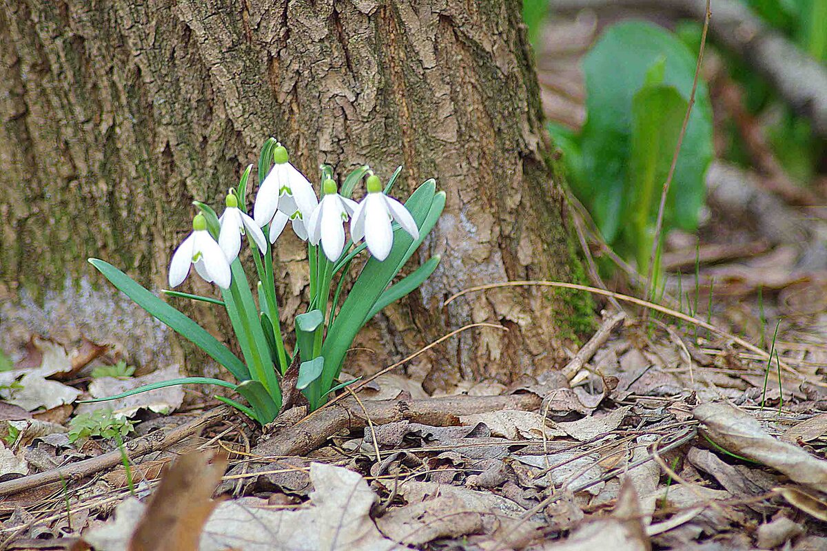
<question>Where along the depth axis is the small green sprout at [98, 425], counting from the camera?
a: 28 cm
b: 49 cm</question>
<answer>b</answer>
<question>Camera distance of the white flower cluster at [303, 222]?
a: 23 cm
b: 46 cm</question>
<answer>b</answer>
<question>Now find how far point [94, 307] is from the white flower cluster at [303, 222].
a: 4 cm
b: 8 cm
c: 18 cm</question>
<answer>c</answer>
